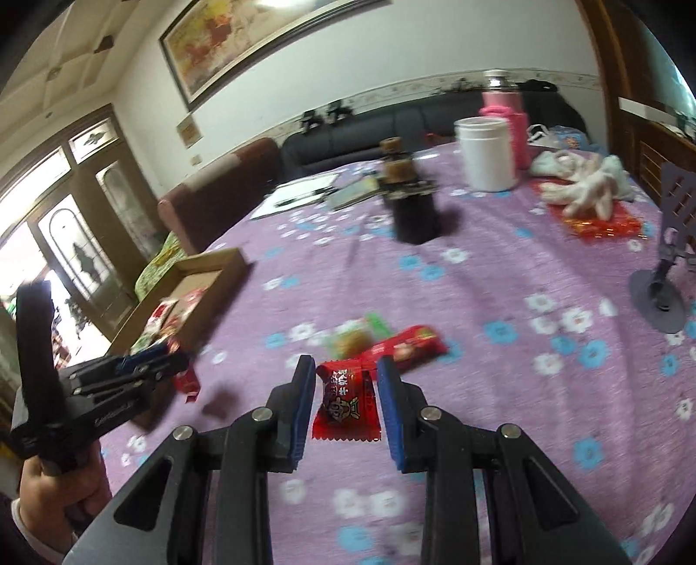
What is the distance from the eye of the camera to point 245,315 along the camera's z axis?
31.3 cm

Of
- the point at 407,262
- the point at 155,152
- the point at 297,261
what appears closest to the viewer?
the point at 407,262

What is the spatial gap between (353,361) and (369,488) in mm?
87

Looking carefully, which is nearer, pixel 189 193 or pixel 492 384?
pixel 492 384

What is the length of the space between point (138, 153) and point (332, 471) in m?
3.893

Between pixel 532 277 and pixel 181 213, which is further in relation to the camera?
pixel 181 213

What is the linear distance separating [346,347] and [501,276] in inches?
6.13

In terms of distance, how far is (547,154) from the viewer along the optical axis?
0.953ft

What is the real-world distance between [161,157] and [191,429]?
11.191 feet

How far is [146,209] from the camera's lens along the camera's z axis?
8.362 feet

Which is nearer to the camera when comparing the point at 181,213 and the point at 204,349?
the point at 204,349

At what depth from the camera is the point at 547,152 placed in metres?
0.295

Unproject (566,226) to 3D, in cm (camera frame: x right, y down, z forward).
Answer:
(24.4, -7.3, 21.6)

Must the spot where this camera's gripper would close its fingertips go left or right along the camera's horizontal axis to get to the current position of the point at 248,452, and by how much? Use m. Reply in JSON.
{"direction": "left", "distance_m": 0.027}

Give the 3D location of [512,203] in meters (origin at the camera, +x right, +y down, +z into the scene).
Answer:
(0.222, -0.120, 0.295)

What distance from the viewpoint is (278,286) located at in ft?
1.097

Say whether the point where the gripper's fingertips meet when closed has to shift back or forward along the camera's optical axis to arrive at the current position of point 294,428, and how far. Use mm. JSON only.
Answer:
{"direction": "back", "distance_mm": 58}

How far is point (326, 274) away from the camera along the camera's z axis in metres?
0.316

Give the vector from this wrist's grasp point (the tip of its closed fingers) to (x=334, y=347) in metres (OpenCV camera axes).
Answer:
(-0.012, 0.011, 0.098)

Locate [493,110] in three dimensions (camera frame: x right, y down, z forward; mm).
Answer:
(243, -303, 316)

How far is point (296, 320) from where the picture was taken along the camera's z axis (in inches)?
10.80

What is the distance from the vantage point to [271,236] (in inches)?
18.74

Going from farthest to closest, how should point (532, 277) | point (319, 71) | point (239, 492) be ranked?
point (319, 71) > point (532, 277) > point (239, 492)

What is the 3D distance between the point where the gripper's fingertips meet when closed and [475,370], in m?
0.098

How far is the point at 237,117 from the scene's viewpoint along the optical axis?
1687mm

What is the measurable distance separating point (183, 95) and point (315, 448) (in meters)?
2.791

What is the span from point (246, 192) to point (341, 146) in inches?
26.39
